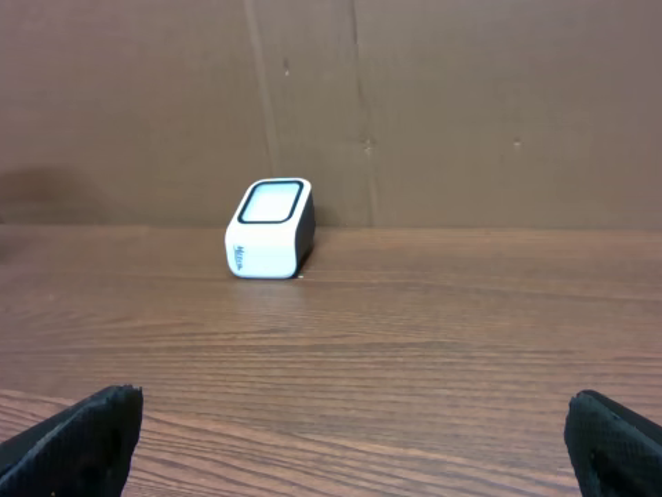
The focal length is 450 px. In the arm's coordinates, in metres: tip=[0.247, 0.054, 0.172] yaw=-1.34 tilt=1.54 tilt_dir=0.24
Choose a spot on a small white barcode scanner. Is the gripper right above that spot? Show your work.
Small white barcode scanner: at (271, 229)
Going straight down, the gripper lands: below the picture
Gap right in the picture ≈ -0.114 m
Gap up in the picture ≈ 0.406 m
Picture right, in the arm's axes = (cos(yaw), sin(yaw)) = (cos(-1.34), sin(-1.34)) = (0.229, -0.973)
Picture up, in the arm's axes = (-sin(yaw), cos(yaw)) = (0.973, 0.229)
Move = gap right × picture right + gap up × picture up = -0.114 × (0.229, -0.973) + 0.406 × (0.973, 0.229) = (0.369, 0.204) m
Target = tip + move = (0.247, 0.054) + (0.369, 0.204) = (0.616, 0.258) m
Distance to move = √(0.369² + 0.204²) = 0.422 m
Lined up (within 0.02 m)? 0.422 ≥ 0.02, so no
